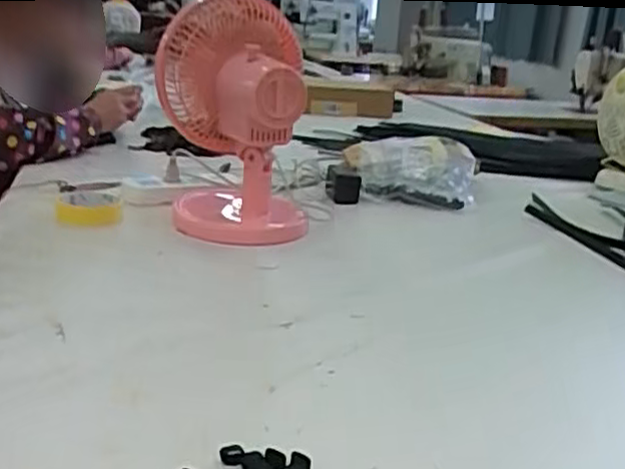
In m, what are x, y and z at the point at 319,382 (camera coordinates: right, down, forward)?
(0.006, 0.127, 0.597)

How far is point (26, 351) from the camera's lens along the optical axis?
1.997 feet

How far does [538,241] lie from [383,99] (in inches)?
54.08

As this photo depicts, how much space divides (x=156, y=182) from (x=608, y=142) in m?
0.872

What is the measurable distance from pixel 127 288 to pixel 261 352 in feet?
0.652

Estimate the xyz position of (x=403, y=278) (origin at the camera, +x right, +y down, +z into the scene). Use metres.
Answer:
(0.119, 0.057, 0.910)

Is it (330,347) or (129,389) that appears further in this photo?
(330,347)

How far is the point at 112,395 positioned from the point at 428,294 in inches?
18.79

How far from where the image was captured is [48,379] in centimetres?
57.3

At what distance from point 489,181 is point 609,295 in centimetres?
55.4

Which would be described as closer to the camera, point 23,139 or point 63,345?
point 63,345

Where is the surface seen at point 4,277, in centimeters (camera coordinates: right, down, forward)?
(-32.5, 4.5, 73.9)

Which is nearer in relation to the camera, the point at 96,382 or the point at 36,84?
the point at 96,382

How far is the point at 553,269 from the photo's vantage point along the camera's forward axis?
0.976m

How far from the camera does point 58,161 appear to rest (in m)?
1.290

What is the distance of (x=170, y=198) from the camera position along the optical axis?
1.046 m

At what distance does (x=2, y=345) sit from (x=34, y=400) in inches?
3.84

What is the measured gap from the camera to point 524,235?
1.069m

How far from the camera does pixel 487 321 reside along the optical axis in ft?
3.159

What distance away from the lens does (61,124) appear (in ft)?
4.191

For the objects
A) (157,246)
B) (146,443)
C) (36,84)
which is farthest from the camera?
(36,84)

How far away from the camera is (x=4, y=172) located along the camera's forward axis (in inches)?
46.06

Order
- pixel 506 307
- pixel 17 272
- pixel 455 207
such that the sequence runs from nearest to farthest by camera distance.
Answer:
1. pixel 17 272
2. pixel 506 307
3. pixel 455 207
